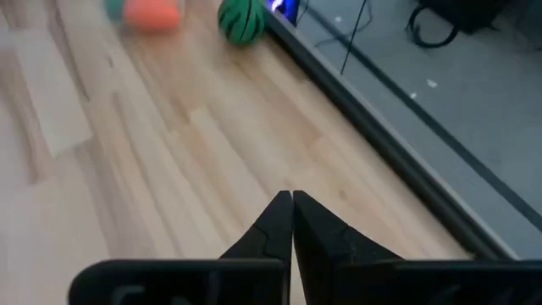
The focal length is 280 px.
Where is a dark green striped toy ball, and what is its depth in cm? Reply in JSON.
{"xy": [241, 24], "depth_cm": 33.3}
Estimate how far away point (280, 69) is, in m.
0.358
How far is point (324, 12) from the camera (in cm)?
181.6
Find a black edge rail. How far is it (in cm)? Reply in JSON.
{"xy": [478, 244], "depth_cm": 25.2}
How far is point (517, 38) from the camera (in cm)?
182.1
